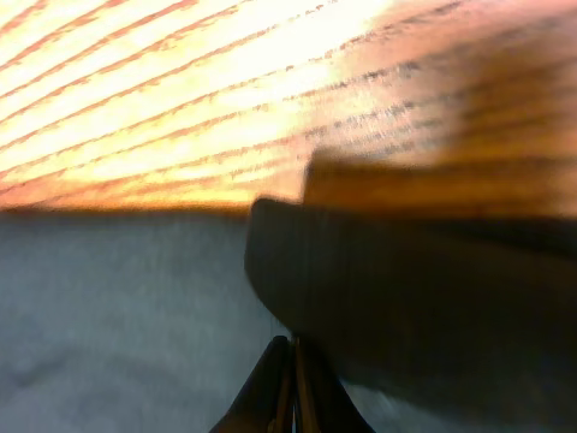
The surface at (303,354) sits eighty millimetres from the camera.
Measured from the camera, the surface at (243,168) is one hundred four millimetres away.
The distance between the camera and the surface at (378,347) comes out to one hundred three millimetres.
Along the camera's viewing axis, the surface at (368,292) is one hundred millimetres out.
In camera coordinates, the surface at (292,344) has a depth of eighty-eight millimetres.
